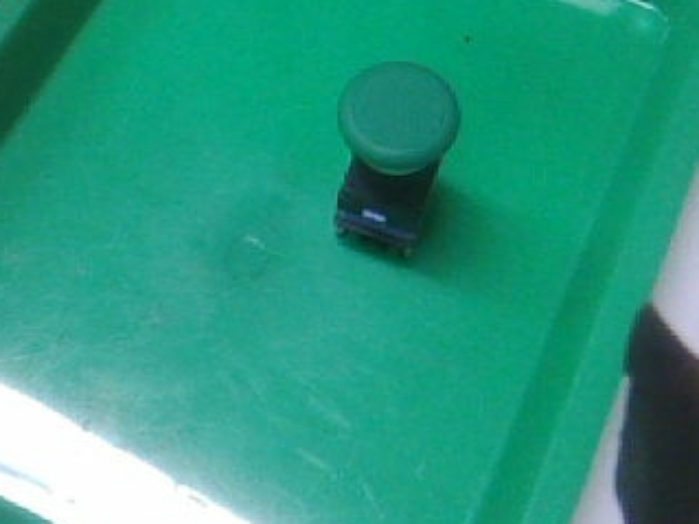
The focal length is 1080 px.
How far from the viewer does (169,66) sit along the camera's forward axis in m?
0.425

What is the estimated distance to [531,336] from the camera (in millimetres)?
390

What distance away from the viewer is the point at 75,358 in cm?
37.9

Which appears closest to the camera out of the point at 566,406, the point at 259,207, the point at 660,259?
the point at 566,406

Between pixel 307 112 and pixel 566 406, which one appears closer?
pixel 566 406

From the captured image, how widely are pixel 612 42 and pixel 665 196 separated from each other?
8.4cm

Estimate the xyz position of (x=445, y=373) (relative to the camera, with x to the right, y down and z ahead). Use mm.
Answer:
(33, 38, 384)

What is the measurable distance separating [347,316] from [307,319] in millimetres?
14

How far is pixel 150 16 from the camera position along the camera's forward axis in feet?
1.420

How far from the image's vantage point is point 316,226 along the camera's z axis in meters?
0.402

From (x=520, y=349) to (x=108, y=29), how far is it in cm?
20.5

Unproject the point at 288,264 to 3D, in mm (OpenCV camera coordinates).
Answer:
(-22, 1, 396)

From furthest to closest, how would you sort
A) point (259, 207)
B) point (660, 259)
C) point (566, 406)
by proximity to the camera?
point (259, 207) > point (660, 259) > point (566, 406)

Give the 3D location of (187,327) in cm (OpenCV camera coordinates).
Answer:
(-5.8, 2.3, 38.5)

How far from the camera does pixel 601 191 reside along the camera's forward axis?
1.351 feet

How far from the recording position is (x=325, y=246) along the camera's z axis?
0.399 m

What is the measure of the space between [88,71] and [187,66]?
40 mm

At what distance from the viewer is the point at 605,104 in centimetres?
42.6

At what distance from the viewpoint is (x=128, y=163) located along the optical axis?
408mm

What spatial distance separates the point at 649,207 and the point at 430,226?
0.076 meters

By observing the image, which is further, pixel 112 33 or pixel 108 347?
pixel 112 33

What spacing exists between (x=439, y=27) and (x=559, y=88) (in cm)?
5.4

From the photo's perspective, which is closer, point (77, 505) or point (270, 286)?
point (77, 505)
